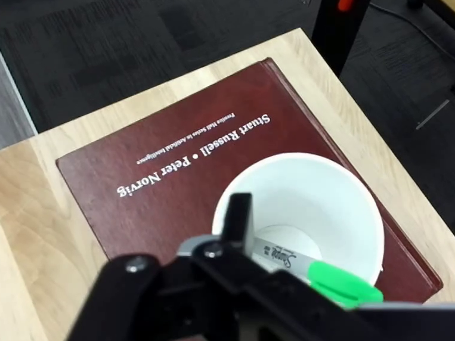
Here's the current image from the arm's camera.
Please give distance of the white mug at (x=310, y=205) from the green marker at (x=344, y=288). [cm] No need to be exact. 8 centimeters.
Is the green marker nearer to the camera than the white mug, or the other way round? The green marker.
